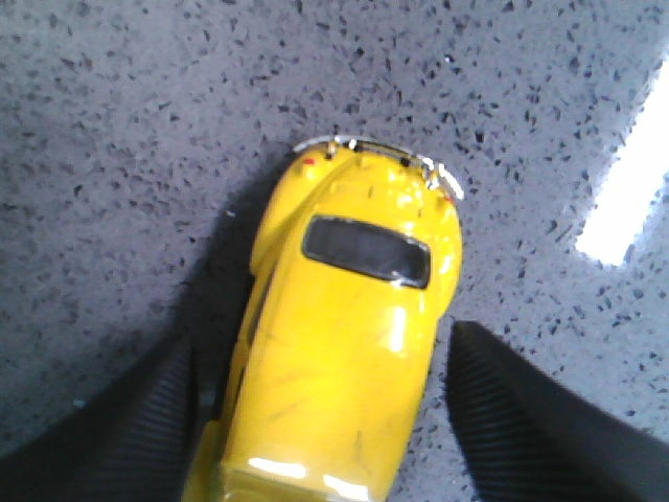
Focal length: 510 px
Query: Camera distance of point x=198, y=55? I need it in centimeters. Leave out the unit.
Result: 12.8
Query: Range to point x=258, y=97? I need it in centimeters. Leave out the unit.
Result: 12.9
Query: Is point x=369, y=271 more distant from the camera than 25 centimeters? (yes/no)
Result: no
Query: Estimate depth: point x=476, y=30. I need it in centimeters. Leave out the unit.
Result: 13.0
